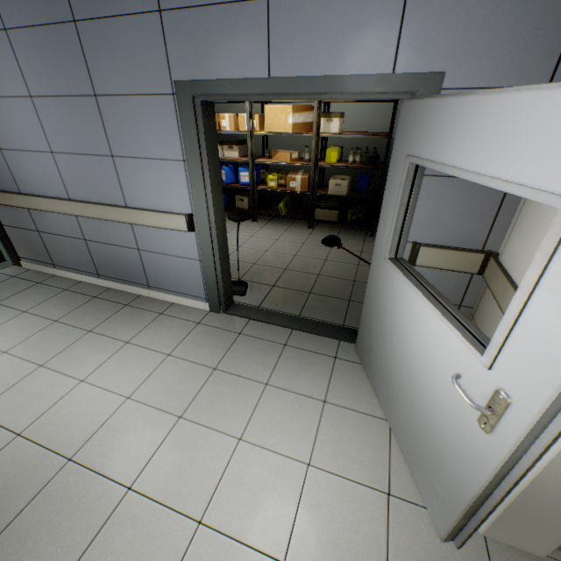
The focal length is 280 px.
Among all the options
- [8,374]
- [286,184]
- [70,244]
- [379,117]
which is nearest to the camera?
[8,374]

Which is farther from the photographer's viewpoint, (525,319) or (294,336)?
(294,336)

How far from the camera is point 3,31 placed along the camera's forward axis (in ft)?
8.04

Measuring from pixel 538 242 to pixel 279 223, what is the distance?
469 centimetres

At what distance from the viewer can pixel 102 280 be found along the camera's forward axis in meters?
3.69

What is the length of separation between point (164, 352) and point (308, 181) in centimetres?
417

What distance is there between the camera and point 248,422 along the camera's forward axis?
2.09 meters

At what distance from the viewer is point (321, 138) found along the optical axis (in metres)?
5.37

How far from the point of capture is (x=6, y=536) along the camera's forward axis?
153 cm

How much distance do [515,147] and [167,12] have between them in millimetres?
2353

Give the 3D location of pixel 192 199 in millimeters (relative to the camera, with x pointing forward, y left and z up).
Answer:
(2598, 816, 751)

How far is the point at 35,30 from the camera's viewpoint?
234 centimetres

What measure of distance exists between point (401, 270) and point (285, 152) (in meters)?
4.19

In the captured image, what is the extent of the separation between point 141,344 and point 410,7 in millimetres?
3252

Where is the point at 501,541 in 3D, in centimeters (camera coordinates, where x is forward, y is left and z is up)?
(151, -119, -141)

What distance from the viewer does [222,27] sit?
6.22ft

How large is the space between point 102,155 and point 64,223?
125 centimetres

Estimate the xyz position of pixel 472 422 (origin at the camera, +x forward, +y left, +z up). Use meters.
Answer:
(1.23, -0.84, -0.62)

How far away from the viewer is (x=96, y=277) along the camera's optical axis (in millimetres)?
3723

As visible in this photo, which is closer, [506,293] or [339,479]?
[506,293]

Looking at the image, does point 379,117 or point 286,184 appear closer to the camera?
point 379,117

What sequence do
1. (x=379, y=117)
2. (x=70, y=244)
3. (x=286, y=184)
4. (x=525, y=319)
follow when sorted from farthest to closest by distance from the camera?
(x=286, y=184), (x=379, y=117), (x=70, y=244), (x=525, y=319)

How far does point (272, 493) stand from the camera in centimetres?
171
